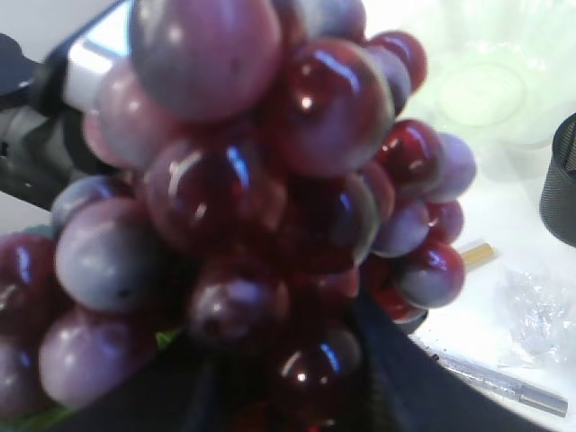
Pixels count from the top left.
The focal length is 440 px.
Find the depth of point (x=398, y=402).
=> 6.6 cm
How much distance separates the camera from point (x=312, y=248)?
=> 8.0 cm
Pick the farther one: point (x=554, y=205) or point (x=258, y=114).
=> Point (x=554, y=205)
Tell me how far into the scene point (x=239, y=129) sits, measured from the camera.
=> 7.2 cm
